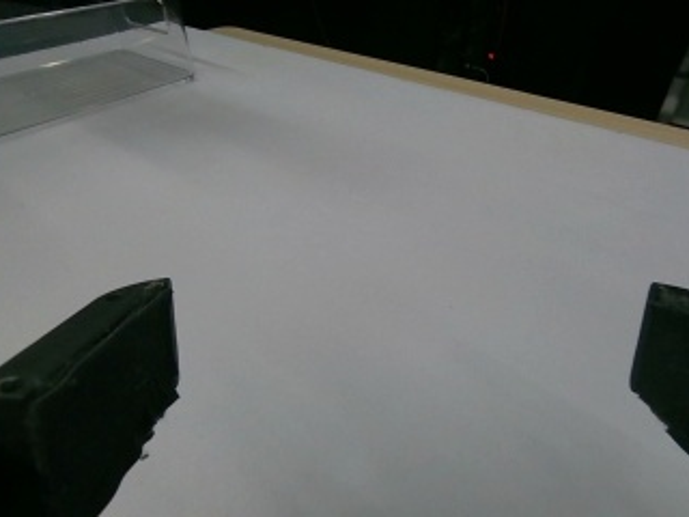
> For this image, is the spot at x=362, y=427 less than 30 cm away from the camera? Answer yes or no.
Yes.
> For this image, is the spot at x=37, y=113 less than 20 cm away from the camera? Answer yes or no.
No.
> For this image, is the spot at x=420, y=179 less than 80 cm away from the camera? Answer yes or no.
Yes.
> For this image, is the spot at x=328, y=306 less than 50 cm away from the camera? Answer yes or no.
Yes.
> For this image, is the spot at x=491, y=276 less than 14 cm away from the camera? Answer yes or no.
No.
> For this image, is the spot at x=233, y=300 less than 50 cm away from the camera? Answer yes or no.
Yes.
